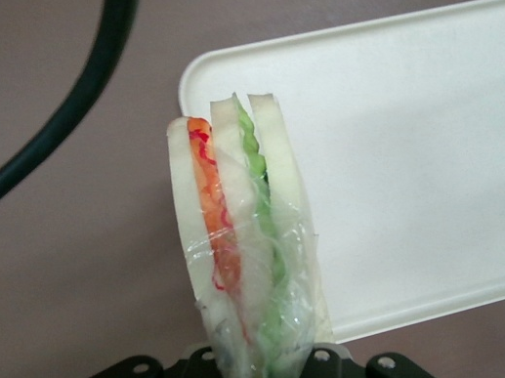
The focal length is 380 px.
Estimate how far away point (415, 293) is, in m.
0.355
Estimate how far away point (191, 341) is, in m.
0.340
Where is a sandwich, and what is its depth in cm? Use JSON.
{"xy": [242, 259], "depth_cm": 11.9}
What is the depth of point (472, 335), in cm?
37.3
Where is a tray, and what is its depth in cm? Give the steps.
Location: (451, 160)
Endpoints: (389, 18), (447, 315)
Size in pixels = sqrt((447 - 389)**2 + (315 - 18)**2) = 303 px
Physical size ~ 27.0 cm
Distance from the camera = focal length * physical size / size in pixels = 380 * 27.0 / 303 = 33.9 cm
